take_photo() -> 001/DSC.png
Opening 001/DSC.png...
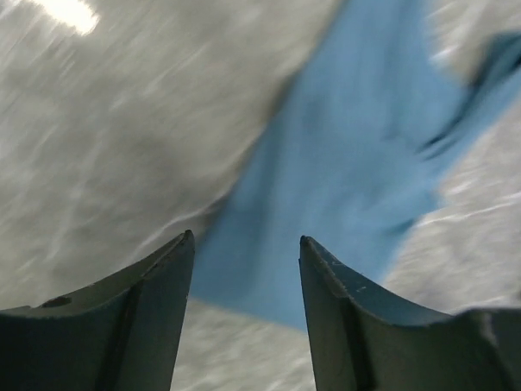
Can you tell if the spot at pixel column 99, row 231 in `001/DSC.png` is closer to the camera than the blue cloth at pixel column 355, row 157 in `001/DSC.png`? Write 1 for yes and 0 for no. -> 1
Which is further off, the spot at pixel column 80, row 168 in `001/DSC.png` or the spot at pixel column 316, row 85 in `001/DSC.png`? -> the spot at pixel column 316, row 85 in `001/DSC.png`
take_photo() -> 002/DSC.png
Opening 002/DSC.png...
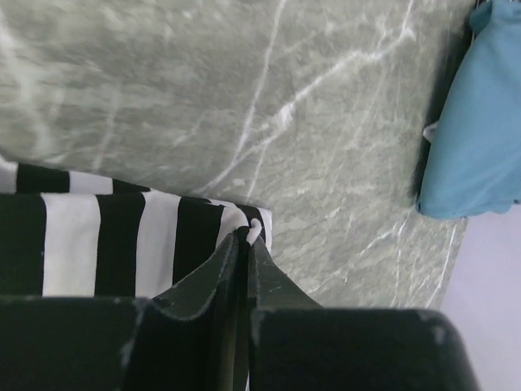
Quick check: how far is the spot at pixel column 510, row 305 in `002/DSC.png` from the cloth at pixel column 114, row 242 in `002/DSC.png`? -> 0.530 m
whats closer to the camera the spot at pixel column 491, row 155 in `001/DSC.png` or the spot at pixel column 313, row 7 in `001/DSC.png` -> the spot at pixel column 313, row 7 in `001/DSC.png`
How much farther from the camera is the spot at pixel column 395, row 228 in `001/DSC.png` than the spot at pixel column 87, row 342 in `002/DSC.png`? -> 0.256 m
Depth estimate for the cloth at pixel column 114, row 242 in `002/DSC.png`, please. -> 0.170 m
